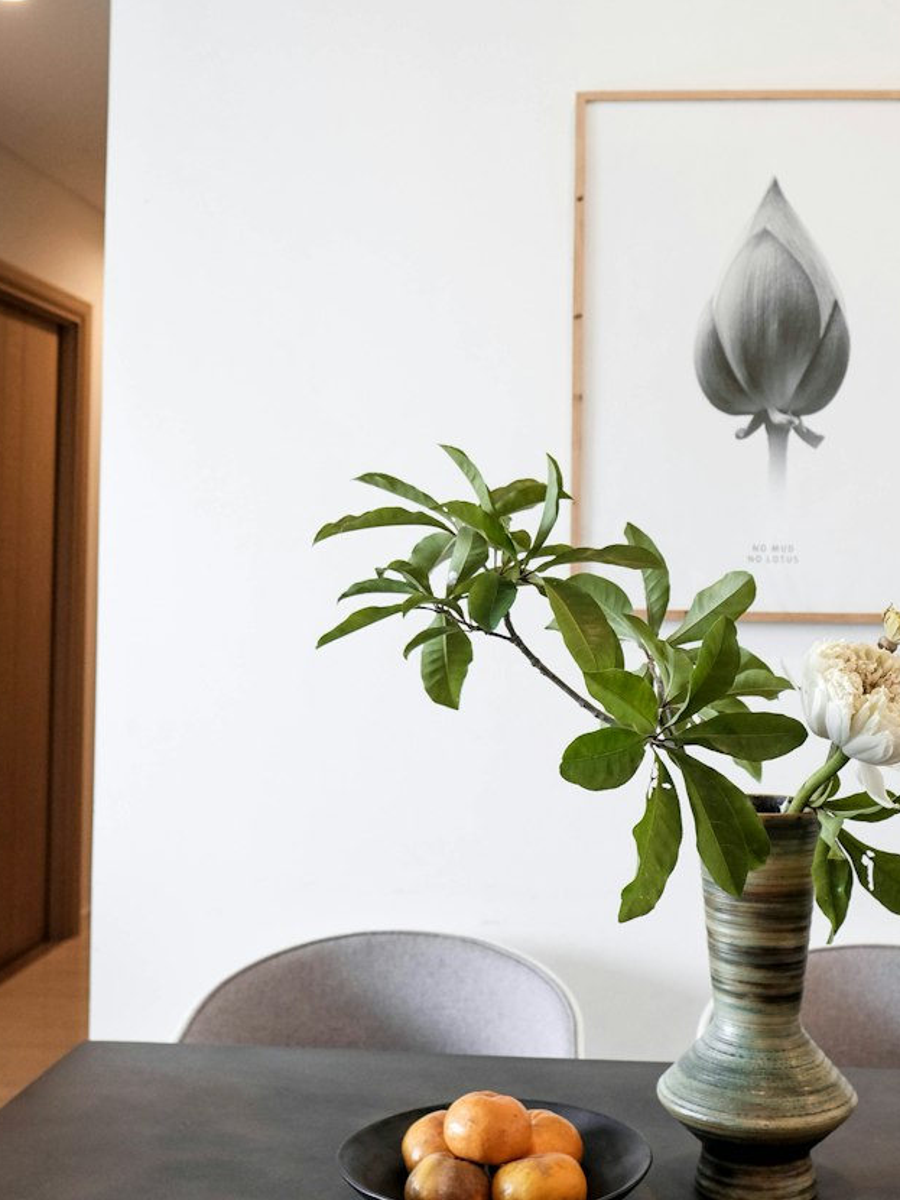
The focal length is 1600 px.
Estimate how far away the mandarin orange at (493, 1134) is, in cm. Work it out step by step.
Edges: (443, 1130), (532, 1130)
Actual size ~ 6.6 cm
Apparent size = 532 - 443 = 89 px
Distance from the camera = focal length * actual size / apparent size = 1600 * 6.6 / 89 = 118.7 cm
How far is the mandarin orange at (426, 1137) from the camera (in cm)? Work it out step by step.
Edges: (443, 1109), (406, 1173)
Actual size ~ 5.6 cm
Apparent size = sqrt((443 - 406)**2 + (1173 - 1109)**2) = 74 px
Distance from the camera = focal length * actual size / apparent size = 1600 * 5.6 / 74 = 121.1 cm
